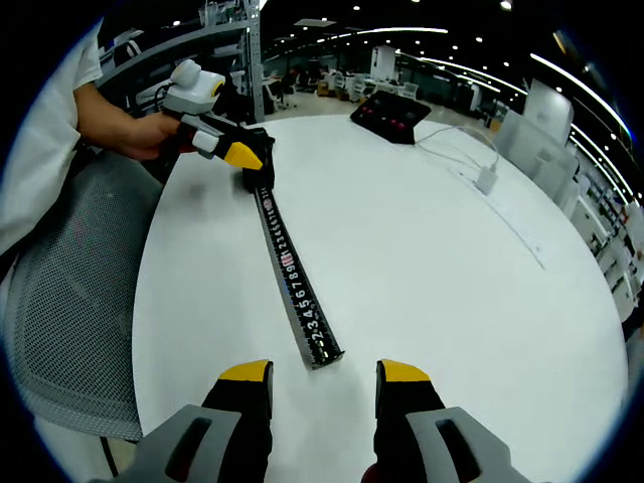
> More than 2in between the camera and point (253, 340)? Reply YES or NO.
YES
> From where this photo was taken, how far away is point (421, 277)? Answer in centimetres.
Roughly 20.1cm from the viewpoint.
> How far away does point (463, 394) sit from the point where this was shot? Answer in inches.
It's about 4.9in away.
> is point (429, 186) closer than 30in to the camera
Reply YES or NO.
YES
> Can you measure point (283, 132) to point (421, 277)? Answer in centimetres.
About 46.5cm.
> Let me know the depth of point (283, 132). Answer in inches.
Its depth is about 18.2in.
